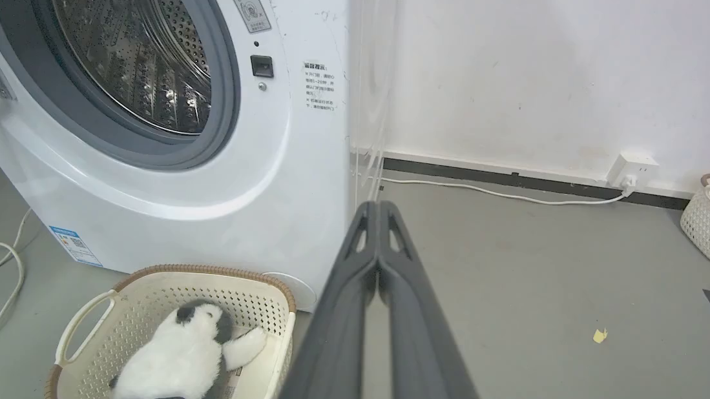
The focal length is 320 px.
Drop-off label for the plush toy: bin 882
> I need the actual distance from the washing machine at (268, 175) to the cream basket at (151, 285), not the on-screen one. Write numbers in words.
thirty-one centimetres
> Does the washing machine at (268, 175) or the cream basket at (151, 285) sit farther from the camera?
the cream basket
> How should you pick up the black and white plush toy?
Close your gripper gently around its soft body and lift it slowly so the fabric isn't pulled or torn.
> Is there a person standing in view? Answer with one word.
No
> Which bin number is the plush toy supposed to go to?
The plush toy should go to bin 882.
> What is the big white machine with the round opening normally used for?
It is normally used for washing clothes and other laundry.
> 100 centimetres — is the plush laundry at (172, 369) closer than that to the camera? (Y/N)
Y
